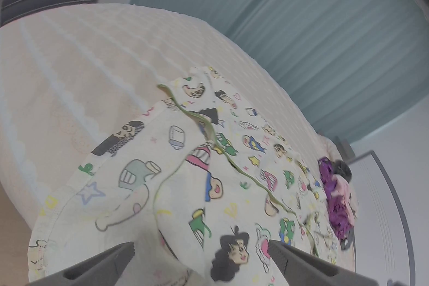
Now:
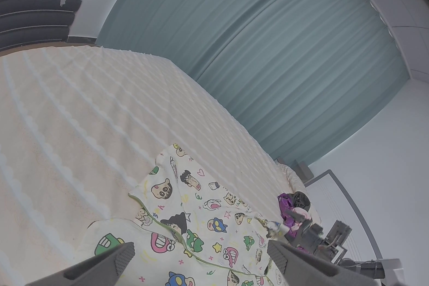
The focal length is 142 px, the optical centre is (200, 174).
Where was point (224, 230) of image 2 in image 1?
[262, 151]
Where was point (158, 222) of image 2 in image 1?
[186, 111]
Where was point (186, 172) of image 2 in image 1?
[221, 91]
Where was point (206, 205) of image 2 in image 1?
[242, 125]
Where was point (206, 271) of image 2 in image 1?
[239, 180]
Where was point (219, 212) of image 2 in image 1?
[256, 133]
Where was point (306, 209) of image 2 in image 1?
[347, 180]
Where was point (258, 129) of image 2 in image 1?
[299, 97]
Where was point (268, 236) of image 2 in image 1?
[309, 188]
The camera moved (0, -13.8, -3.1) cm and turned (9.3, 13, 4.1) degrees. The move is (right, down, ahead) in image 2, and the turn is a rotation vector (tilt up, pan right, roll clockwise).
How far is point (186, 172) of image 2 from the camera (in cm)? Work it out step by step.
In image 1: (221, 91)
Lens distortion: too large to triangulate
Depth ≈ 36.2 cm
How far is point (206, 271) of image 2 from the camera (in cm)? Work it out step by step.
In image 1: (239, 180)
Lens distortion: too large to triangulate
Depth ≈ 22.8 cm
